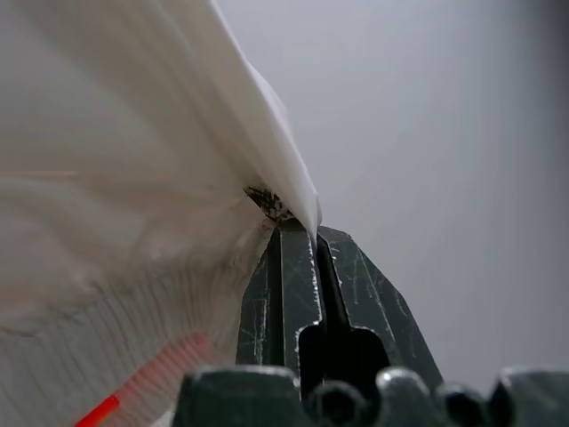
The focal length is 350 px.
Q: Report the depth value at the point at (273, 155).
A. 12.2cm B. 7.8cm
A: B
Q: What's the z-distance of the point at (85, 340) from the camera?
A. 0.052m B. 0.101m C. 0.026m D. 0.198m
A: B
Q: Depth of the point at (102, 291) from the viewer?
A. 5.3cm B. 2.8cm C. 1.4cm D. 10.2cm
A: D
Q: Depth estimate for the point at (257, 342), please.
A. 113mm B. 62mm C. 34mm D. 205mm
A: B
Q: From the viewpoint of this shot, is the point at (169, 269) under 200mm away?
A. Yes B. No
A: A
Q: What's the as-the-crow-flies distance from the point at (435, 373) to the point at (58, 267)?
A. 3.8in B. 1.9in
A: A
